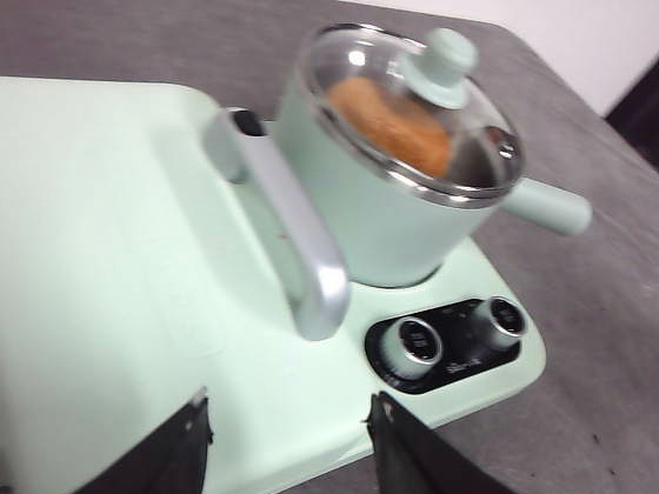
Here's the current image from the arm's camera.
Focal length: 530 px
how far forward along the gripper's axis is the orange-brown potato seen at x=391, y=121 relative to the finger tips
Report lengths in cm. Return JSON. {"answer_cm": 24.2}
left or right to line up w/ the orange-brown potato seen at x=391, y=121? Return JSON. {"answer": "right"}
